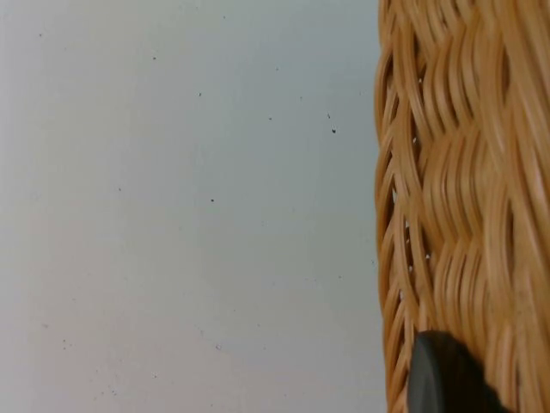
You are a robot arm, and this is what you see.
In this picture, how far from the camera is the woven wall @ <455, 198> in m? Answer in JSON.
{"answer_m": 0.103}

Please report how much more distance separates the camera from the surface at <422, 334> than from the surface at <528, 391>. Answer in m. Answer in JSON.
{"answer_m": 0.032}

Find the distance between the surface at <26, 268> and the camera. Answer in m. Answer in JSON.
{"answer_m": 0.266}

